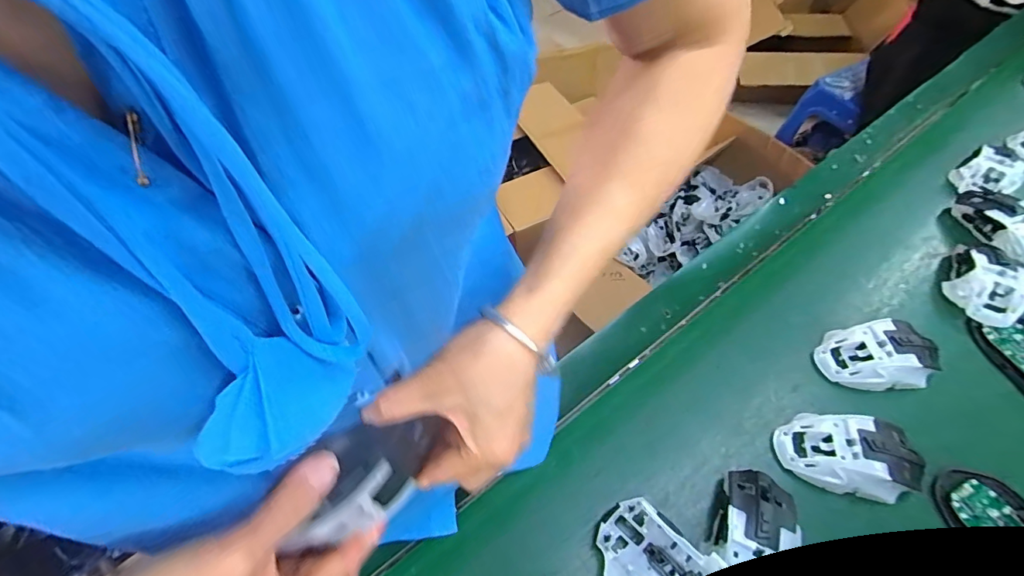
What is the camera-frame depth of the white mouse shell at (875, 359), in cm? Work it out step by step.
Edges: (811, 356), (938, 350)
True span across the view ≈ 12.7 cm
Span in the image = sqrt((938 - 811)^2 + (356 - 350)^2) = 127 px
Focal length ≈ 450 px
Depth = focal length * true span / span in the image = 450 * 12.7 / 127 = 45.0 cm
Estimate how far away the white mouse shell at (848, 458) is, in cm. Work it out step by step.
Edges: (771, 438), (924, 470)
True span across the view ≈ 13.8 cm
Span in the image = sqrt((924 - 771)^2 + (470 - 438)^2) = 156 px
Depth = focal length * true span / span in the image = 450 * 13.8 / 156 = 39.8 cm
